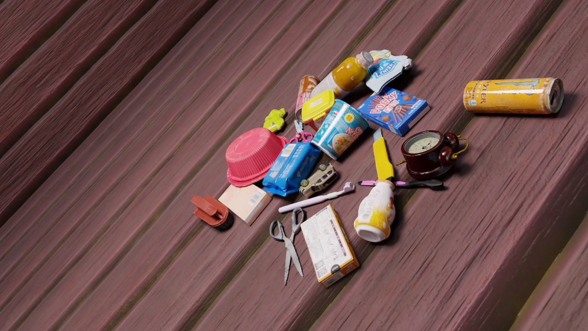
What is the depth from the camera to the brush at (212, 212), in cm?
106.3
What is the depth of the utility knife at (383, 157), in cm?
84.7
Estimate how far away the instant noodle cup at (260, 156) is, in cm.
109.8
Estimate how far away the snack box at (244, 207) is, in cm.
104.6
